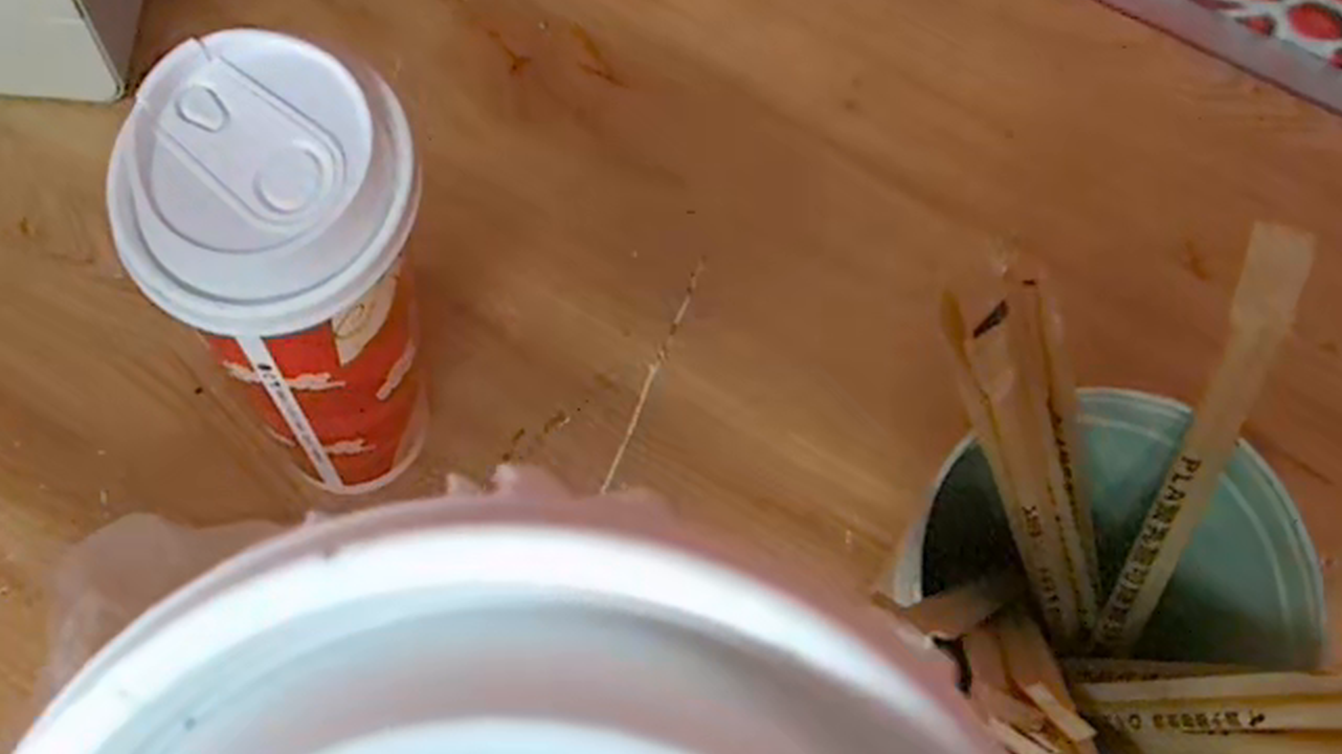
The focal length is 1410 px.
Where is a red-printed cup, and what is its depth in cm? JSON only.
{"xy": [266, 137], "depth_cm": 40.0}
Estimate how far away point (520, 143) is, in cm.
60.4
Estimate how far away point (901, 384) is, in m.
0.553
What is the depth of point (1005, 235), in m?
0.573
